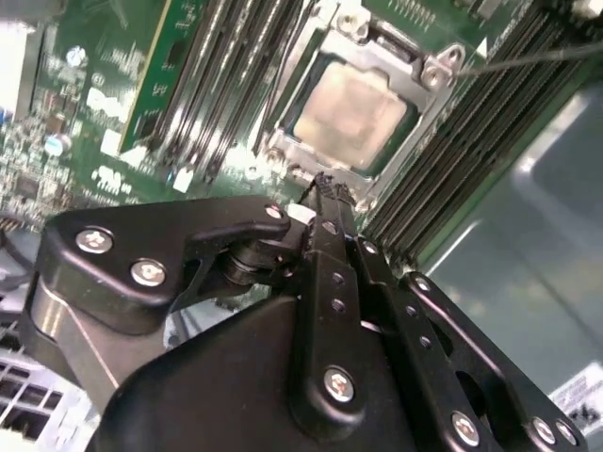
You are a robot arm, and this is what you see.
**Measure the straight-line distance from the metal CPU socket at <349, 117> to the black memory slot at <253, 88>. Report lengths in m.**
Estimated: 0.046 meters.

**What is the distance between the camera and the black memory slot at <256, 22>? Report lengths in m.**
Estimated at 0.158 meters.

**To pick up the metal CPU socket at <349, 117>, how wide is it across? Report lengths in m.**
I'd put it at 0.043 meters.

